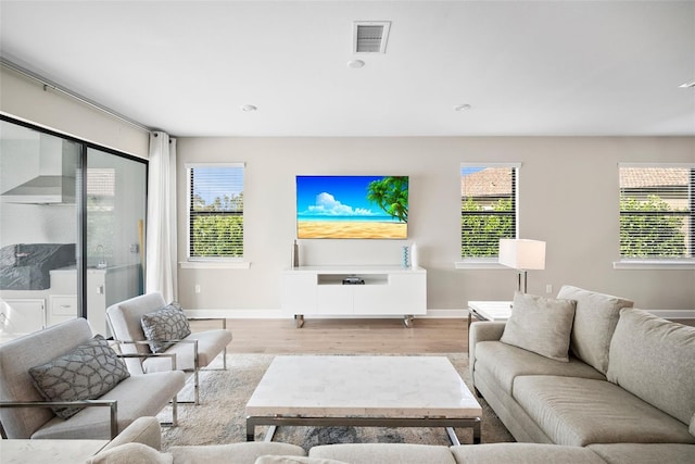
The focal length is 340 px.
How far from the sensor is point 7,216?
266 cm

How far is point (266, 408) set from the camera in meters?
1.73

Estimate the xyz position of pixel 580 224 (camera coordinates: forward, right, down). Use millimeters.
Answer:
(4754, 3274, -107)

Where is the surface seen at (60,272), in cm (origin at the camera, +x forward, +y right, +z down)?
(315, -268, 37)

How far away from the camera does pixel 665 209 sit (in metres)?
4.80

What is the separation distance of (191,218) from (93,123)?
5.52 ft

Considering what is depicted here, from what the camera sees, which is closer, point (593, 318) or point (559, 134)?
point (593, 318)

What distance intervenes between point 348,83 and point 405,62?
57 centimetres

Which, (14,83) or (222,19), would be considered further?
(14,83)

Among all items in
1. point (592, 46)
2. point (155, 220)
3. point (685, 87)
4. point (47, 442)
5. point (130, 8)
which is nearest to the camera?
point (47, 442)

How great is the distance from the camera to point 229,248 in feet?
15.8

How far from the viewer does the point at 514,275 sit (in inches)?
186

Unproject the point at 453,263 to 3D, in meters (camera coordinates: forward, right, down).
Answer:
(4.76, 1.49, 0.44)

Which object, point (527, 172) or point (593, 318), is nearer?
point (593, 318)

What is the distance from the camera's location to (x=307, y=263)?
4.78 meters

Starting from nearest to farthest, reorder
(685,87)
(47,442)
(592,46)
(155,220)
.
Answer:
(47,442) < (592,46) < (685,87) < (155,220)

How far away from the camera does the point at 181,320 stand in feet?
9.11

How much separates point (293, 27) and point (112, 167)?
2.97 m

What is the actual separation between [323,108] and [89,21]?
201 centimetres

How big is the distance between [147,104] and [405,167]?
318cm

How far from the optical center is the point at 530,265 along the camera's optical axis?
3049 millimetres

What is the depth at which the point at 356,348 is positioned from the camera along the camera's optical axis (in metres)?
3.62

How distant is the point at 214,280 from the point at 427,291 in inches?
118
